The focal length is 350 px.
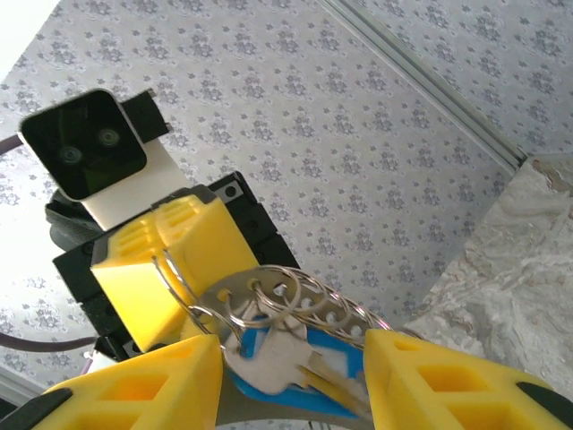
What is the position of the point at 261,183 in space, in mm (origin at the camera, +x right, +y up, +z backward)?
(-55, 68, -742)

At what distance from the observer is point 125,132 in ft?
0.550

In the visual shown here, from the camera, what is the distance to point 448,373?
71 millimetres

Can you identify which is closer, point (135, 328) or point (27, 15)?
point (135, 328)

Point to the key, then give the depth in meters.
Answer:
(286, 367), 0.094 meters

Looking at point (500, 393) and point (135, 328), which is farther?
point (135, 328)

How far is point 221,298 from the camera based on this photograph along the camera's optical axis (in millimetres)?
103

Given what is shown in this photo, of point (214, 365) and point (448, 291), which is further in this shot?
point (448, 291)

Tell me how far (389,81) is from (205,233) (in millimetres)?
743

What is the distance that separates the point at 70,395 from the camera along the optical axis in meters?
0.062

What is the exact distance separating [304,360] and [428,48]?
2.427 feet

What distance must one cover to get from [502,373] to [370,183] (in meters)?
0.727

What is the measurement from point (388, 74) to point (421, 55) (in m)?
0.073

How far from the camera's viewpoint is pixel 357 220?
0.779 metres

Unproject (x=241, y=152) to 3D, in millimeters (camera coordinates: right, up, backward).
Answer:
(-97, 131, -730)

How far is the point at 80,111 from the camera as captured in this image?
6.18 inches

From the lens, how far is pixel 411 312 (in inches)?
32.42

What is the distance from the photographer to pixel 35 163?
2.230 ft

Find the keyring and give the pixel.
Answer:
[269, 290]
